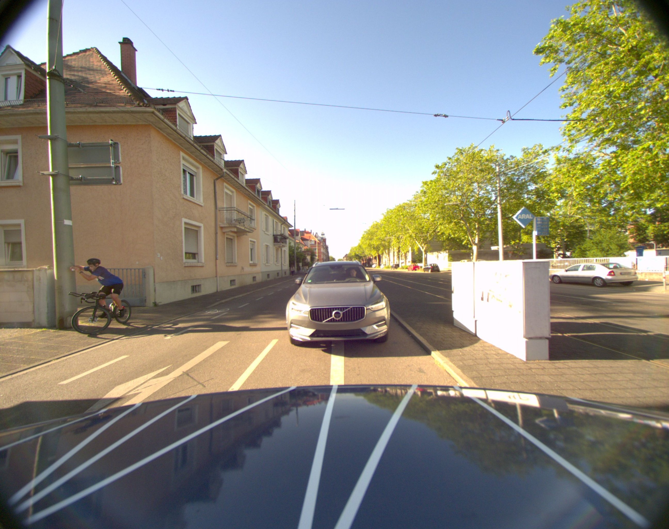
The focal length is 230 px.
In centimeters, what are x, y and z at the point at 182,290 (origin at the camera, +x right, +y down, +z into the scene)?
(-709, 109, 1089)

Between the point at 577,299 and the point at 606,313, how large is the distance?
2558 millimetres

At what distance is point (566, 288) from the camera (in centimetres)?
1358

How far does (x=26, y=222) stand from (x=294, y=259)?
2951cm

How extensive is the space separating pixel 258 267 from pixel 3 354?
1687 cm

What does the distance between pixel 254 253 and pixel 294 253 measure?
65.5 ft

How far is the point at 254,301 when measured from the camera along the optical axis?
1156cm

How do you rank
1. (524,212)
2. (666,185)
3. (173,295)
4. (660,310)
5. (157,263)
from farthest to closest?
(524,212)
(666,185)
(173,295)
(157,263)
(660,310)

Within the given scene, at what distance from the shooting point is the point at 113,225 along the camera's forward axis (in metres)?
9.20

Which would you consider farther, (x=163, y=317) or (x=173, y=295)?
(x=173, y=295)

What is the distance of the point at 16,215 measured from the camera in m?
9.21

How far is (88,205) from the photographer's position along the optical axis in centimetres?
919

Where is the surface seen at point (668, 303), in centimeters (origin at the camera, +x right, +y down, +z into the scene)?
(1157, 127, 818)

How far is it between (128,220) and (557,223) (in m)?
58.1

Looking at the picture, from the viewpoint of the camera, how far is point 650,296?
412 inches

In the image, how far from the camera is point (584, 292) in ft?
37.8

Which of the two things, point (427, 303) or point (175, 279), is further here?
point (175, 279)

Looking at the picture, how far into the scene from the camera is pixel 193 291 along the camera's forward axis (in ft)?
40.7

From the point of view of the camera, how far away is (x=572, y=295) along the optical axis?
33.4 ft

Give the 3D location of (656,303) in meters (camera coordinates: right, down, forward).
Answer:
(10.94, 1.25, 8.02)

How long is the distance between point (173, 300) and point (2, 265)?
6.53 m

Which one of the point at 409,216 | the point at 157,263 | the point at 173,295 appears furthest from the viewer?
the point at 409,216

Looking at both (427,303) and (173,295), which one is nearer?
(427,303)
